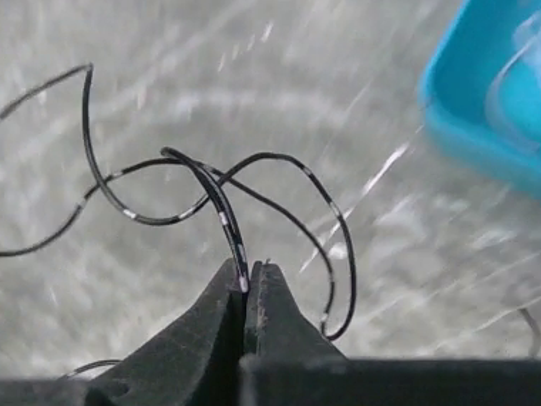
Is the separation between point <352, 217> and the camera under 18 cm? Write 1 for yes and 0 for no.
0

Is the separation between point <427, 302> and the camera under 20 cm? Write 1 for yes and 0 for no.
0

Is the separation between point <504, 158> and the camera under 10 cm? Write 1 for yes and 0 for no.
0

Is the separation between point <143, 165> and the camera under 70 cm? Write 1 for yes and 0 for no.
1

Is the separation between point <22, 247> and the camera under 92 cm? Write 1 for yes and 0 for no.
1

